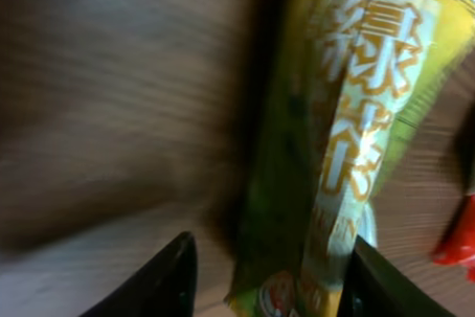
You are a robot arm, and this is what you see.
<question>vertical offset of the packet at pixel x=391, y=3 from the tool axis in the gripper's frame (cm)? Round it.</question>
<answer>6 cm up</answer>
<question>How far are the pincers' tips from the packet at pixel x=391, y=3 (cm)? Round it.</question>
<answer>7 cm</answer>
